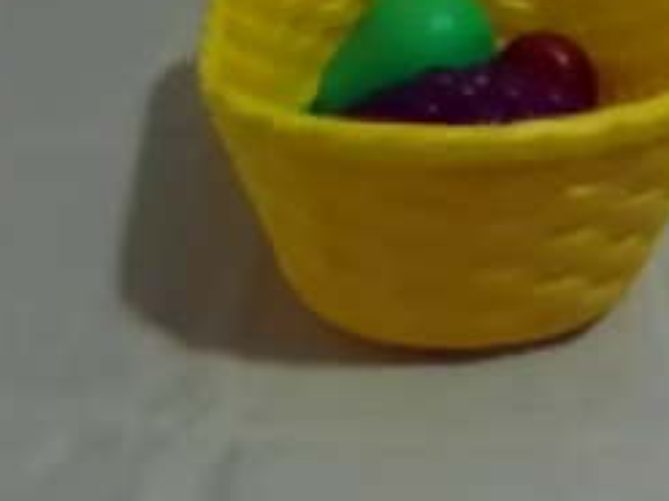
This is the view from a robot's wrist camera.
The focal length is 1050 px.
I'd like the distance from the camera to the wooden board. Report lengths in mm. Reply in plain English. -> I don't see the wooden board anywhere in the frame.
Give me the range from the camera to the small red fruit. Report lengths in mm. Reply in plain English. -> 454 millimetres or so.
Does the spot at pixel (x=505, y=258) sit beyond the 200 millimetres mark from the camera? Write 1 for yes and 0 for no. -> 1
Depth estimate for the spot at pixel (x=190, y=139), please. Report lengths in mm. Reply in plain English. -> About 514 millimetres from the camera.
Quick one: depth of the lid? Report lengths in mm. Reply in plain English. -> I can't spot any lid.
